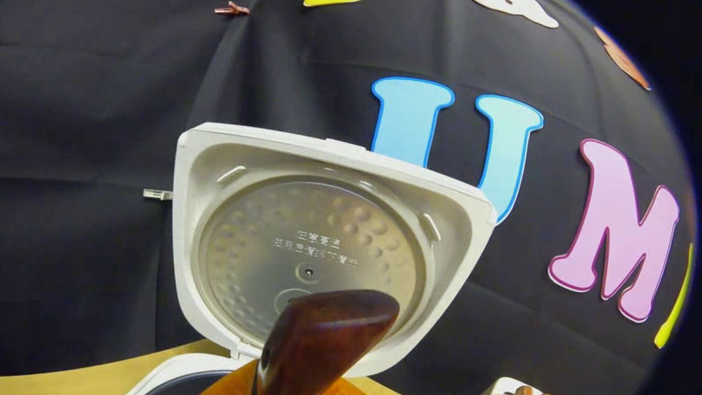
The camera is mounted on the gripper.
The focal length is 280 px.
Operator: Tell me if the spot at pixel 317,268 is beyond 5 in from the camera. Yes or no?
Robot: yes
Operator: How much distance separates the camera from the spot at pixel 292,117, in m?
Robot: roughly 0.572 m
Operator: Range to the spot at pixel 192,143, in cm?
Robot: roughly 16.8 cm
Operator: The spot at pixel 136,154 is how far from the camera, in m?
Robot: roughly 0.530 m
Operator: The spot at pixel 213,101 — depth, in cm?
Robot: roughly 61.2 cm
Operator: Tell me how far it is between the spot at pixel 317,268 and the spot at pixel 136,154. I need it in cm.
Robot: roughly 61.6 cm
